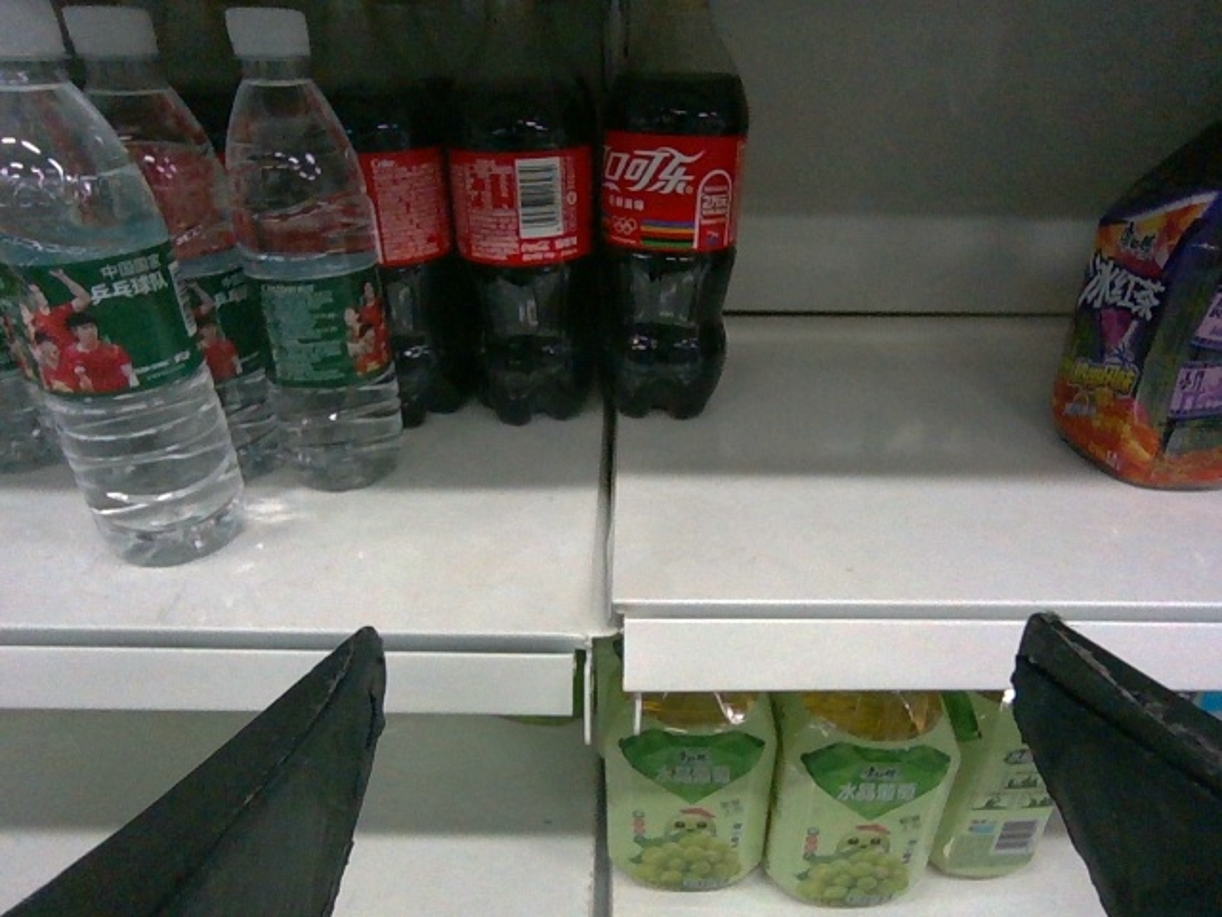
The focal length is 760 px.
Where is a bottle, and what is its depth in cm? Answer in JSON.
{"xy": [302, 211], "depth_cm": 33.9}
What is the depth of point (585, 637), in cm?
32.1
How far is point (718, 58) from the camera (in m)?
0.406
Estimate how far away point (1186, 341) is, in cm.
35.7
